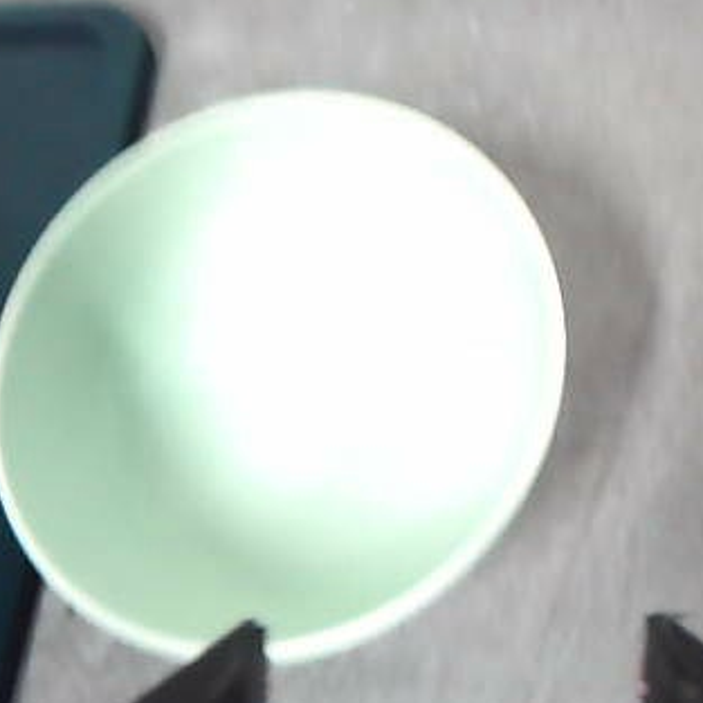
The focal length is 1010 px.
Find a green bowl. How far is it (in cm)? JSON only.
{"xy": [279, 353], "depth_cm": 29.5}
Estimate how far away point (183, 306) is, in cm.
29.5
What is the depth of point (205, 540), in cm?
27.1
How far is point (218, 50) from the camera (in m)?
0.329
